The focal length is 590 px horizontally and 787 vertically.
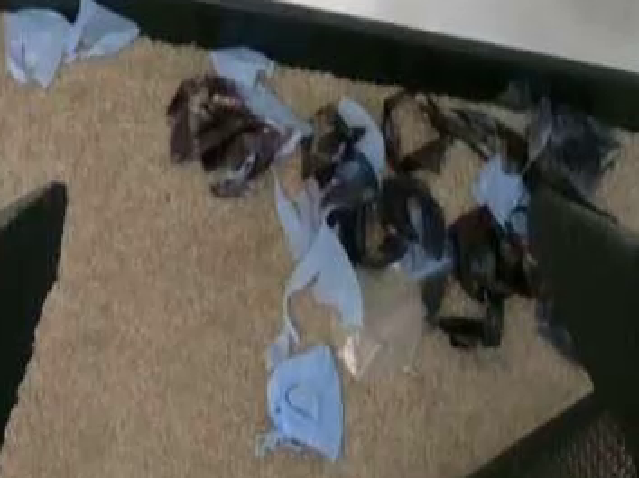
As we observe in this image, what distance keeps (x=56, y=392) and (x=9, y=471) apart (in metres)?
0.04

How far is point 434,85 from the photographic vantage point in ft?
1.69

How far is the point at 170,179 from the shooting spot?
44.3 centimetres

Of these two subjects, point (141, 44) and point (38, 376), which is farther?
point (141, 44)

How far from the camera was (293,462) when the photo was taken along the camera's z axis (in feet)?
1.31

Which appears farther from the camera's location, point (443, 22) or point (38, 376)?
point (443, 22)

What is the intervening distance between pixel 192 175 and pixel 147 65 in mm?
85

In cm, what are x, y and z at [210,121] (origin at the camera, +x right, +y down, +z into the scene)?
(-8.8, -7.1, 46.1)

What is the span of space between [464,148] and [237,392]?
25.2 centimetres

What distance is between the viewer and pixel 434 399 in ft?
1.43

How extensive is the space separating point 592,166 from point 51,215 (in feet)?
1.67

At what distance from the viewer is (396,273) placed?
1.485 ft

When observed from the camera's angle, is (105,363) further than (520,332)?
No

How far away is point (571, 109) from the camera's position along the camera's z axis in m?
0.53

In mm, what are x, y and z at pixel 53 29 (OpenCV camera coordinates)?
(-216, -128, 447)

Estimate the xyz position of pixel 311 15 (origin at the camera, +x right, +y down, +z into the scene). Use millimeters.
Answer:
(-7, -134, 465)

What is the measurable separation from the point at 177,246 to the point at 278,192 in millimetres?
86

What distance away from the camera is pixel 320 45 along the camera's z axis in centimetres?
48.4

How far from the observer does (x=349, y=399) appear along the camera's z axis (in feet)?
1.38

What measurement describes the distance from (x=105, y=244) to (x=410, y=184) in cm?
24.4

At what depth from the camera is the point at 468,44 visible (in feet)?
1.61
